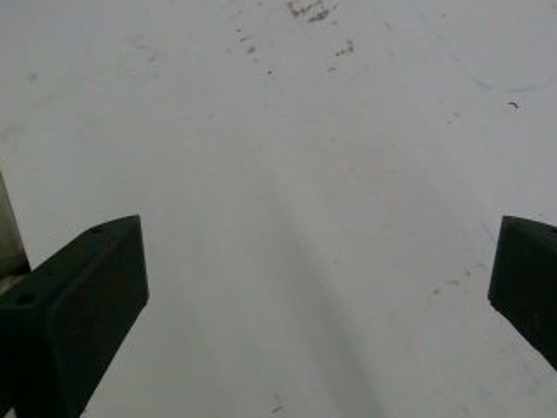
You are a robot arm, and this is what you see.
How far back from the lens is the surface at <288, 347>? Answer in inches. 8.3 in
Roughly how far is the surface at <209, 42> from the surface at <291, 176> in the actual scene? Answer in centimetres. 11.8 cm
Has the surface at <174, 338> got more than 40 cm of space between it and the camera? no
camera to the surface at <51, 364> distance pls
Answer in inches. 2.3 in
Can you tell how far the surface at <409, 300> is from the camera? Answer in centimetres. 21.2 cm
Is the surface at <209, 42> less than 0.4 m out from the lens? yes
